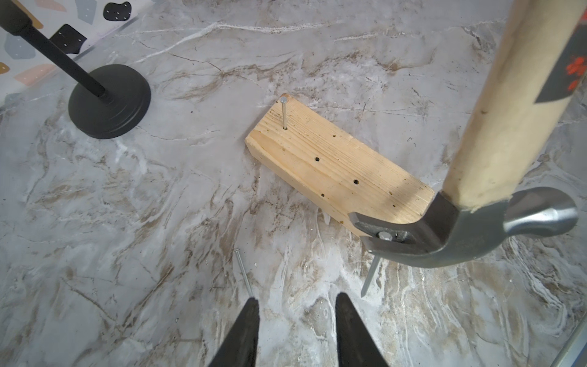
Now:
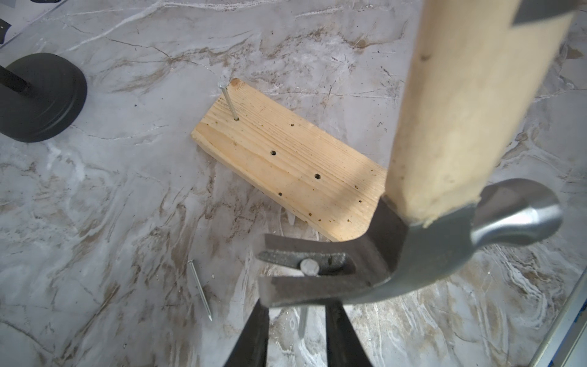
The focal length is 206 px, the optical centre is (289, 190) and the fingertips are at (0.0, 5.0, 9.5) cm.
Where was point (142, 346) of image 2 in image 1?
[191, 321]
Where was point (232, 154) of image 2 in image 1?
[281, 158]
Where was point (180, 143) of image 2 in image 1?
[230, 146]
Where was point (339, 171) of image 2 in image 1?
[376, 178]
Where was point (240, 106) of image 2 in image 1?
[288, 117]
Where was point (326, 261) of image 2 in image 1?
[394, 235]
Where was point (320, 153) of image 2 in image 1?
[358, 161]
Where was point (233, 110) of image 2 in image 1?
[283, 120]
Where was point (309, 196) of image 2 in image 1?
[349, 198]
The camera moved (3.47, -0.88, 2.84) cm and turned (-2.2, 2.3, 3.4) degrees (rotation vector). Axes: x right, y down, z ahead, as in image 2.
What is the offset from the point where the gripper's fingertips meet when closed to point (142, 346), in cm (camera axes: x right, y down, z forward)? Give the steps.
Same point in image 1: (191, 321)
Lens distortion: small
Corrected for the turn = (191, 321) rotated by (2.2, -2.3, -3.4) degrees = (191, 318)
Shift in x = 191 - 142 = 49 px
Pixels from centre = 191 - 289 = -98 px
Depth = (focal length * move right - pixels from centre * move ahead) / shift = (206 * 3.47 - (-98) * 2.84) / 49 = (714.82 - (-278.32)) / 49 = 993.14 / 49 = 20.3 cm
Right of the camera ≈ -14.6 cm
Down from the camera ≈ 14.3 cm
From the fingertips = (right, down, depth) - fingertips = (-14.6, 14.3, 20.3) - (0.0, 5.0, 9.5) = (-14.6, 9.3, 10.8) cm
Would closing now pinch that exact spot? no
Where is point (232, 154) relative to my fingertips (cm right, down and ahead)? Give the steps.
Same point in image 1: (281, 158)
Lens distortion: small
Corrected for the turn = (281, 158) rotated by (2.2, -2.3, -3.4) degrees = (270, 151)
Shift in x = 270 - 232 = 38 px
Pixels from centre = 270 - 289 = -19 px
Depth = (focal length * move right - pixels from centre * move ahead) / shift = (206 * 3.47 - (-19) * 2.84) / 38 = (714.82 - (-53.96)) / 38 = 768.78 / 38 = 20.2 cm
Right of the camera ≈ -5.6 cm
Down from the camera ≈ -3.3 cm
From the fingertips = (right, down, depth) - fingertips = (-5.6, -3.3, 20.2) - (0.0, 5.0, 9.5) = (-5.6, -8.3, 10.7) cm
Would closing now pinch that exact spot? no
